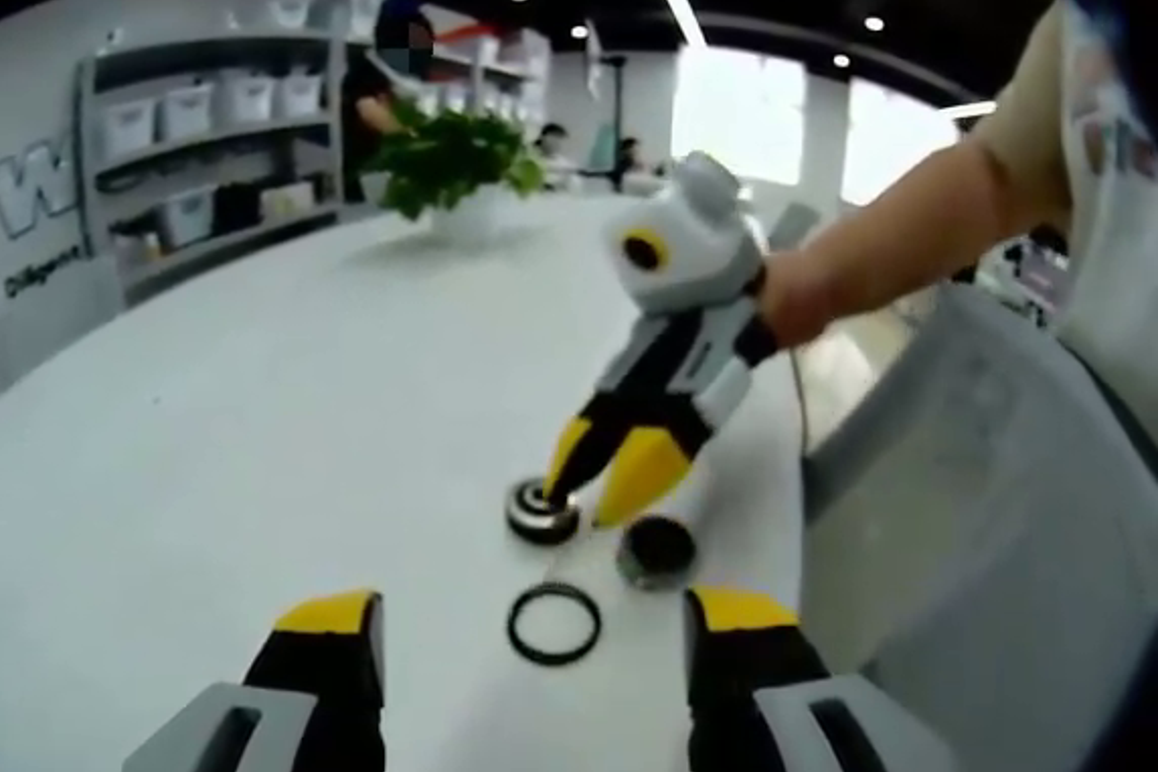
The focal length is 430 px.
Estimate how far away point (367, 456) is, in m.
0.295
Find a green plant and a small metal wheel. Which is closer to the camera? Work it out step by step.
Green plant: at (450, 155), depth ≈ 68.3 cm
Small metal wheel: at (543, 525), depth ≈ 22.4 cm
Compare the depths: 22.4 < 68.3
Answer: small metal wheel
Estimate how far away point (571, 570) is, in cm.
21.8
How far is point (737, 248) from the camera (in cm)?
18.8
